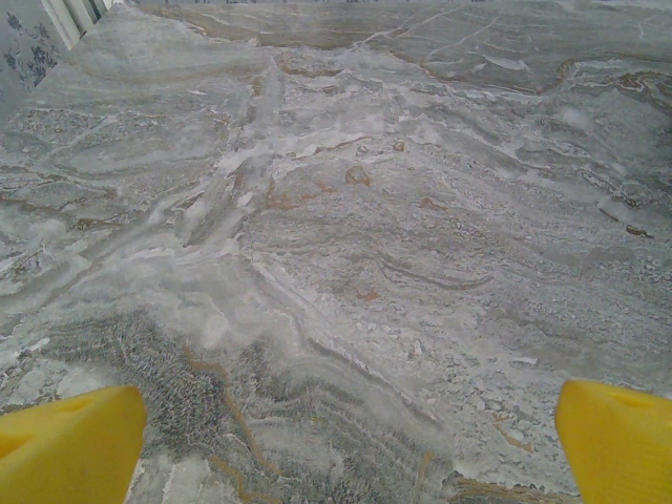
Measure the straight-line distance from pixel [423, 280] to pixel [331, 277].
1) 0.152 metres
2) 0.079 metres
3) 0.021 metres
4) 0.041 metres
4
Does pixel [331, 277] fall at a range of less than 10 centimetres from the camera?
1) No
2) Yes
1
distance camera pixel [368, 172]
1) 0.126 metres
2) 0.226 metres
2
